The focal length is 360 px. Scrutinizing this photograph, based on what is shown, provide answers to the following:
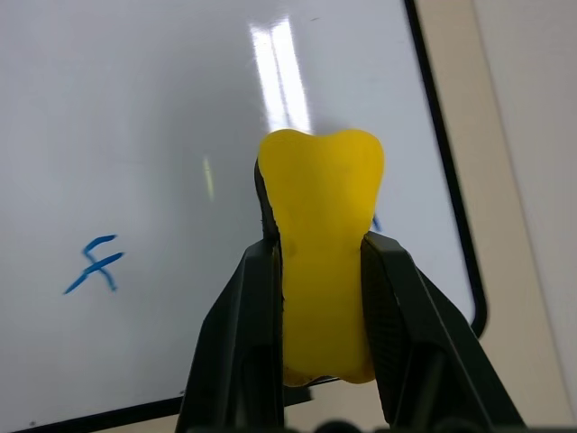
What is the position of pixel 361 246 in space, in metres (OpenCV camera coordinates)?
(0.020, 0.008, 0.092)

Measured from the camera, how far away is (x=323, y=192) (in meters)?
0.093

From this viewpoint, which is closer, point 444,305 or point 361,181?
point 444,305

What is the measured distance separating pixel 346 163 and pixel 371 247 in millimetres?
24

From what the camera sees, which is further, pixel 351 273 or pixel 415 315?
pixel 351 273

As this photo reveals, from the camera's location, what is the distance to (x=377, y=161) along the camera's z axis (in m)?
0.097

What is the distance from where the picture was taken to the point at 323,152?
9.4 cm

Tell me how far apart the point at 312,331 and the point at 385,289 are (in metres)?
0.024

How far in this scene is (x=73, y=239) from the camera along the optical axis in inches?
5.33

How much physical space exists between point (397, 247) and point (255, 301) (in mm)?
37

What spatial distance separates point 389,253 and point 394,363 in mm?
23

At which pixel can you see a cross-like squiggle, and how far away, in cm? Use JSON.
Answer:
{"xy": [93, 265], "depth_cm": 13.6}

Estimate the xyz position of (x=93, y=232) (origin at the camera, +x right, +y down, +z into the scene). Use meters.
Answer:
(-0.074, 0.006, 0.137)

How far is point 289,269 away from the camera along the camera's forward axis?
9.1 centimetres

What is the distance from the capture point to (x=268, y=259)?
81 mm

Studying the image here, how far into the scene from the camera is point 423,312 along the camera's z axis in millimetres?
65

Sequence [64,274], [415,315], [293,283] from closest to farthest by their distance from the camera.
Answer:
1. [415,315]
2. [293,283]
3. [64,274]

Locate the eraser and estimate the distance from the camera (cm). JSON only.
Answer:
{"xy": [324, 244], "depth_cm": 9.2}

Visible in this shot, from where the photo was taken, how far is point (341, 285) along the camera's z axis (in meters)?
0.091
